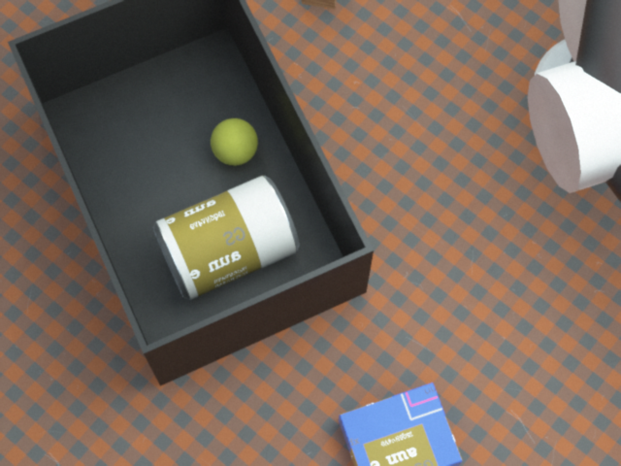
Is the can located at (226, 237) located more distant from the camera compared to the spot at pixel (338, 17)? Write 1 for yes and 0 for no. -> 0
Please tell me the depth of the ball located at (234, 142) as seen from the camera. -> 1.09 meters
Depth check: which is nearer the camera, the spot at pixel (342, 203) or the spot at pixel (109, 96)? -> The spot at pixel (342, 203)
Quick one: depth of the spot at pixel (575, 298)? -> 1.09 meters
